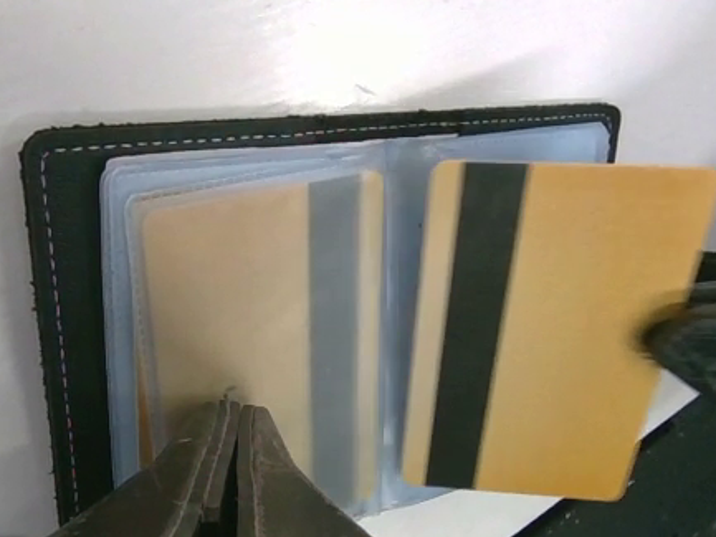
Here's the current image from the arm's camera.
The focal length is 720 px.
Operator: is the striped gold card @ <559, 242> more right than the gripper fingers
Return a boolean.
Robot: true
Operator: Going 0.01m along the direction the fingers point: short of the striped gold card @ <559, 242> still? Return a boolean.
Robot: true
Operator: Give the distance from the end effector fingertips to the pocketed gold card @ <263, 253>.
Robot: roughly 0.03m
